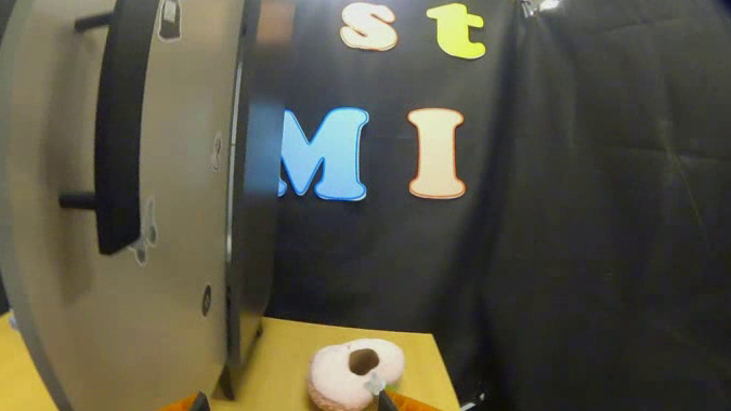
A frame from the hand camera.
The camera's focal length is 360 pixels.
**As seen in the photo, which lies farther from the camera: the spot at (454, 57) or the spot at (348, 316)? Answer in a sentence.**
Out of the spot at (454, 57) and the spot at (348, 316), the one further from the camera is the spot at (454, 57).

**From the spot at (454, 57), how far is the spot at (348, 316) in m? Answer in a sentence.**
The distance from the spot at (454, 57) to the spot at (348, 316) is 0.927m.

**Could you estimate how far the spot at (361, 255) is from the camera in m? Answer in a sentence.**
The spot at (361, 255) has a depth from the camera of 0.845m.

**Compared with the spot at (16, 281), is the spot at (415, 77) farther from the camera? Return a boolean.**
true

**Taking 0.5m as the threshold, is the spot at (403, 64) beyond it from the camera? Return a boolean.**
true

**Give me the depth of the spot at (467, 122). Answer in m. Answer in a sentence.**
The estimated depth of the spot at (467, 122) from the camera is 0.944m.

